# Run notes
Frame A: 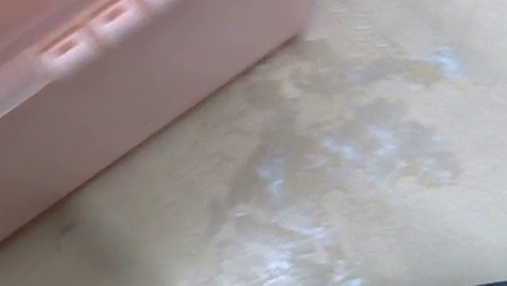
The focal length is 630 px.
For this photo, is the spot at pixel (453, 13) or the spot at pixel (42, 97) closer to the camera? the spot at pixel (42, 97)
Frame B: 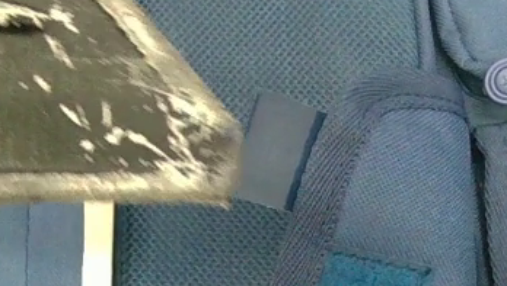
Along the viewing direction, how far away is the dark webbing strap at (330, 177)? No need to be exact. 0.18 m
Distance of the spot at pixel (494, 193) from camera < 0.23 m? yes
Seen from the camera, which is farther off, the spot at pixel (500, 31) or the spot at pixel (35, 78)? the spot at pixel (500, 31)
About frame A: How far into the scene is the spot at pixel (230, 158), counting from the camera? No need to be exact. 0.32 m
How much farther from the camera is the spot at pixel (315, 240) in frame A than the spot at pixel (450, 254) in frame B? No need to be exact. 0.12 m
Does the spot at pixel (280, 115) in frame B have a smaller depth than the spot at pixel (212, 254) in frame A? yes
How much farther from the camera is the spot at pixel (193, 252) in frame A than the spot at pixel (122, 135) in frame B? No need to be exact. 0.21 m
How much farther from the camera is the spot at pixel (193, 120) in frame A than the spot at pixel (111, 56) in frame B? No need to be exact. 0.24 m
